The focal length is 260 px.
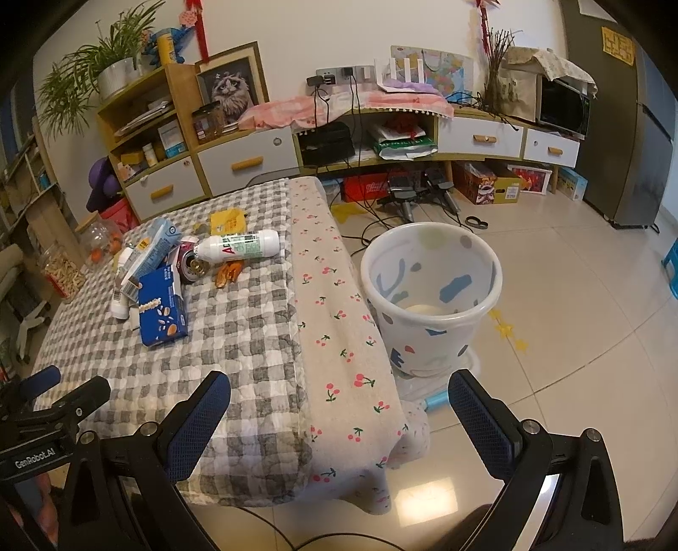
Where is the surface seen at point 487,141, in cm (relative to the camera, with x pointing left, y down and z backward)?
(-61.9, -65.9, -82.1)

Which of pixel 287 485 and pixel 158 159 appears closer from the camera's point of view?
pixel 287 485

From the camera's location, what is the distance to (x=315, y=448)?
0.177 metres

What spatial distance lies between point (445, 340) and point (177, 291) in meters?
0.326

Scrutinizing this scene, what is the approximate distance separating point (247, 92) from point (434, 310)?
43.87 inches

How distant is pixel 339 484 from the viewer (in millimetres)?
168

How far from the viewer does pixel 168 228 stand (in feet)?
0.929

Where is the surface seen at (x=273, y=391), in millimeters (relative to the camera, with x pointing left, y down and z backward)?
(57, 80, -208)

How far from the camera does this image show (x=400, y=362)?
1.251 feet

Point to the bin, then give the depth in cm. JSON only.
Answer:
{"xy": [432, 297], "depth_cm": 46.2}

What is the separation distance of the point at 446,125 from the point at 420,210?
1.229 ft

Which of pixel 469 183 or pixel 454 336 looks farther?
pixel 469 183

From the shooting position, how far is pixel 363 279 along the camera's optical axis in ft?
1.028

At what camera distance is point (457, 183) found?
1.041 metres

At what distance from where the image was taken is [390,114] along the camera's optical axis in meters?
0.890

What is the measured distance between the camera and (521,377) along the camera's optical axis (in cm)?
47.0

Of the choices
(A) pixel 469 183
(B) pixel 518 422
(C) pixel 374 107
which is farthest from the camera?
(A) pixel 469 183

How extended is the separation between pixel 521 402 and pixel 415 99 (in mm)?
1036

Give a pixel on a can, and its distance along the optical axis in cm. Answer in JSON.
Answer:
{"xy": [191, 263], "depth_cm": 32.3}
